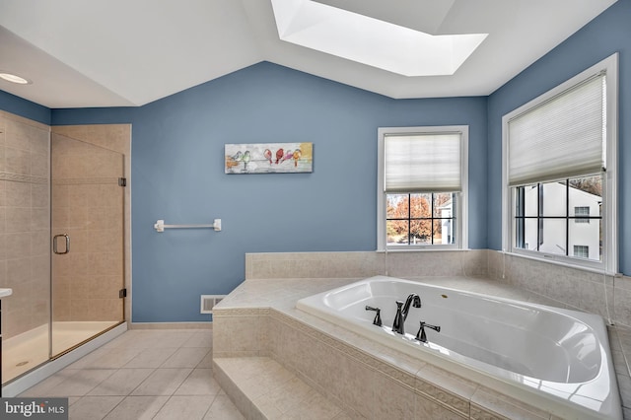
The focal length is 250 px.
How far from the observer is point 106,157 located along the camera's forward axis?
242 cm

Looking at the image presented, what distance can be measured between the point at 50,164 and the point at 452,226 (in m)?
3.72

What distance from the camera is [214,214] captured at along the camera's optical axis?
243 centimetres

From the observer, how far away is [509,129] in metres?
2.15

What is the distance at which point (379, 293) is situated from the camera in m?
2.03

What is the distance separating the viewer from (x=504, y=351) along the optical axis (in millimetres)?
1500

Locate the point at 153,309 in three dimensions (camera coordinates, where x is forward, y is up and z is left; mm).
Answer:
(2428, -965, 1580)

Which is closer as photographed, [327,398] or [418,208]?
[327,398]

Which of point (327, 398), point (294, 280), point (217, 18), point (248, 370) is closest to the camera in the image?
point (327, 398)

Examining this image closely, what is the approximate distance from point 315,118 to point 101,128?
2.11 meters

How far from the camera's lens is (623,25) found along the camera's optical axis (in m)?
1.31

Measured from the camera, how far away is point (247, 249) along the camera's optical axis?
95.6 inches

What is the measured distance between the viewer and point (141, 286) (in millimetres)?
2428

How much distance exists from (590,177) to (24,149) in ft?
13.9

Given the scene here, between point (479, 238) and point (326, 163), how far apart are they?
1.65 meters

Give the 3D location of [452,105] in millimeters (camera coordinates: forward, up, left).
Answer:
(2391, 1007, -1310)

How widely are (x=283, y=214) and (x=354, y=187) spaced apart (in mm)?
737

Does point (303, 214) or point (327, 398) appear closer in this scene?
point (327, 398)

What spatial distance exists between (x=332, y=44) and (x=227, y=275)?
2233 mm

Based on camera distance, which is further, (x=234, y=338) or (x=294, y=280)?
(x=294, y=280)

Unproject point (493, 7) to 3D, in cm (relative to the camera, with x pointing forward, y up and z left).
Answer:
(133, 108, -95)

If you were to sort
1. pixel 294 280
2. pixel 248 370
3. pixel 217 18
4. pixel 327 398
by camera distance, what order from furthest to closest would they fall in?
pixel 294 280 > pixel 217 18 > pixel 248 370 > pixel 327 398

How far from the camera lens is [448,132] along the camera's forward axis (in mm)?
2375
